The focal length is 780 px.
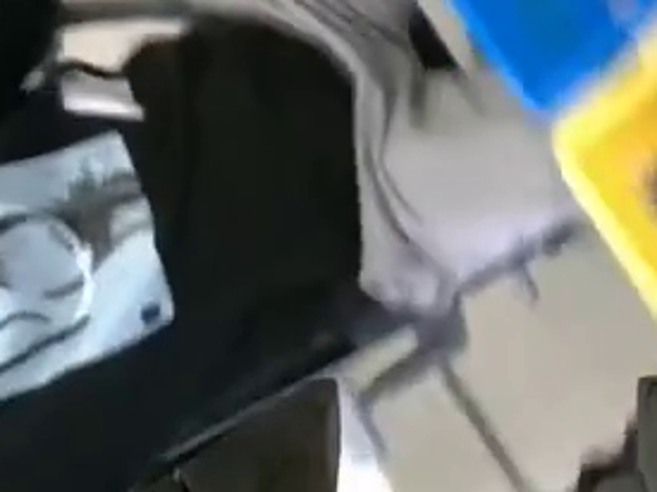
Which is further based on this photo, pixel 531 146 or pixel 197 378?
pixel 197 378

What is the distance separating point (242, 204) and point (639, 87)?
1.793ft

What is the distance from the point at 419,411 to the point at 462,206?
1.342 metres

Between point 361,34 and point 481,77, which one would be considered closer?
point 481,77

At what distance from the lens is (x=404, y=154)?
2.302 feet

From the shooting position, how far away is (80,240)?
645 mm

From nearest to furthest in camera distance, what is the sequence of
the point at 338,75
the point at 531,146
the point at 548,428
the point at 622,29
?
the point at 622,29 < the point at 531,146 < the point at 338,75 < the point at 548,428

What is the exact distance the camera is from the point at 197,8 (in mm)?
857

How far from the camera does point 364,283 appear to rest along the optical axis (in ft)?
2.558

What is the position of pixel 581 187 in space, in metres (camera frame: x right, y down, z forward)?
(0.063, -0.015, 0.189)

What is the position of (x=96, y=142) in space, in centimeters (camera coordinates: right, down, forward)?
(-19.3, -8.7, 68.6)

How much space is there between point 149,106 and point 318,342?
272mm

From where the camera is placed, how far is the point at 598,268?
1.318 meters

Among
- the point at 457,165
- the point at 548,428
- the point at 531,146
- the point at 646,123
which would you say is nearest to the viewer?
the point at 646,123

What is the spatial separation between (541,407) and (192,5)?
1.152m

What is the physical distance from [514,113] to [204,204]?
0.901 ft

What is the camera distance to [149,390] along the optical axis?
65.4 cm

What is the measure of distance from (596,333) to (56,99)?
1030 mm

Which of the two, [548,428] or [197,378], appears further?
[548,428]

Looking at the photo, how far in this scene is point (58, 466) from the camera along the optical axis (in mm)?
607

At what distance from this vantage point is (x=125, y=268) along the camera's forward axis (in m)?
0.650

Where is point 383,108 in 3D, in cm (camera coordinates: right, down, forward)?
(5.3, -12.7, 72.6)

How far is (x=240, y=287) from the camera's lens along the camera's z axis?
686mm
